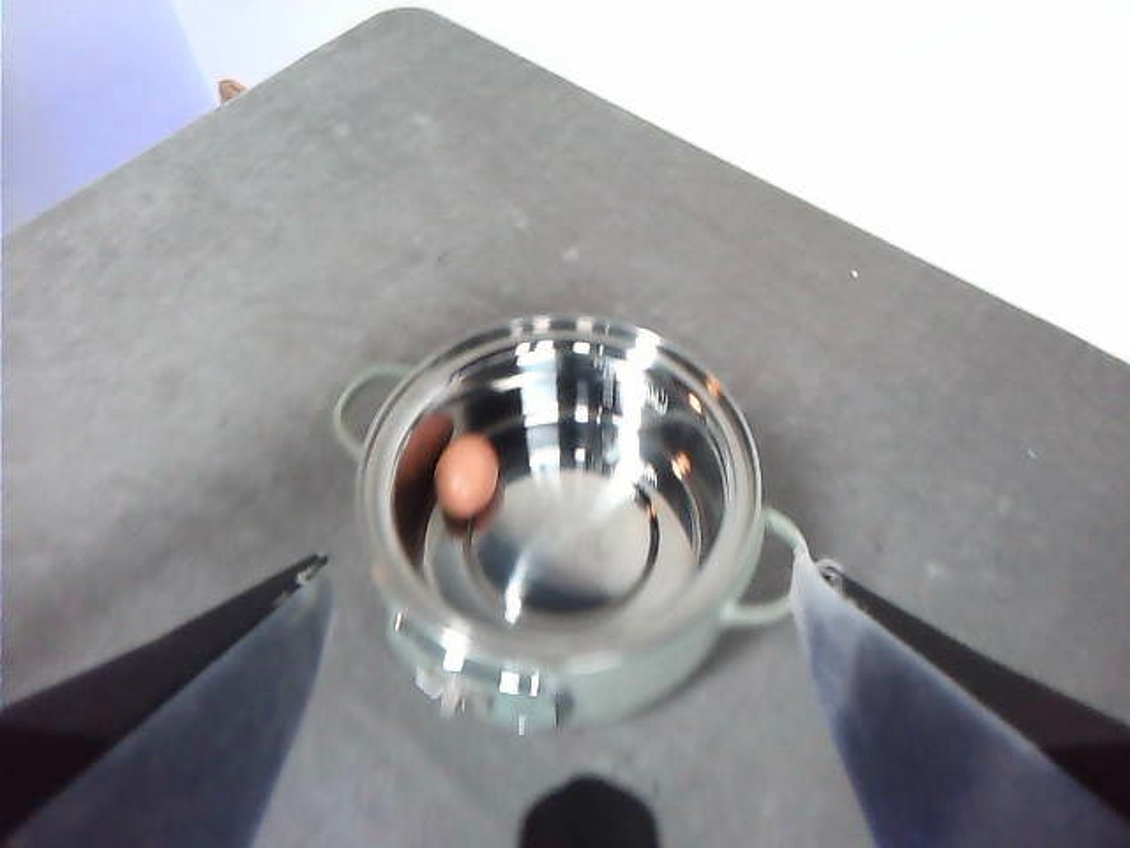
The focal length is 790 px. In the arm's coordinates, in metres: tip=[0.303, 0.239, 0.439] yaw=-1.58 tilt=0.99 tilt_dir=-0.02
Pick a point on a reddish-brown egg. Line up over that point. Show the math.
Reddish-brown egg: pixel (468, 474)
Spot straight below the gripper: below the image
Offset right in the image ≈ -0.061 m
Offset up in the image ≈ 0.214 m
Image right, in the arm's axes = (cos(yaw), sin(yaw)) = (cos(-1.58), sin(-1.58)) = (-0.009, -1.000)
Image up, in the arm's axes = (-sin(yaw), cos(yaw)) = (1.000, -0.009)
Move = offset right × image right + offset up × image up = -0.061 × (-0.009, -1.000) + 0.214 × (1.000, -0.009) = (0.215, 0.059) m
New position = tip + move = (0.303, 0.239) + (0.215, 0.059) = (0.518, 0.298) m
Length of the move = √(0.215² + 0.059²) = 0.223 m
Lined up before moving (within 0.02 m)? 0.223 ≥ 0.02, so no
